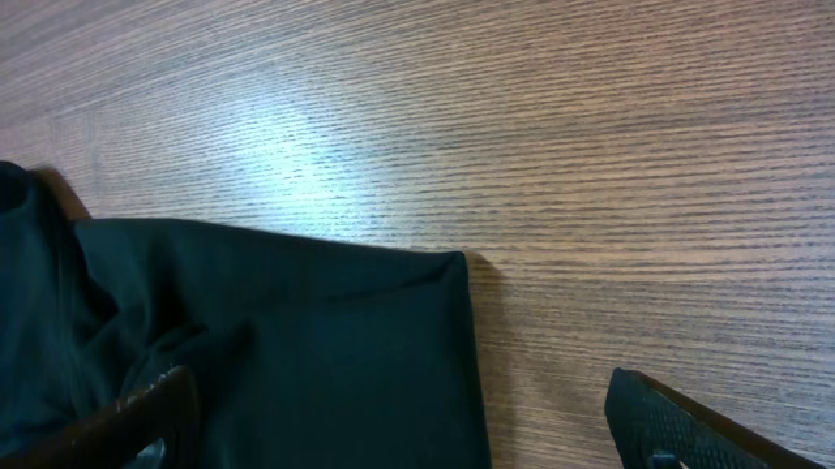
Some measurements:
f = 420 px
gripper axis vs the garment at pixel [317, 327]: inside 2 inches?
no
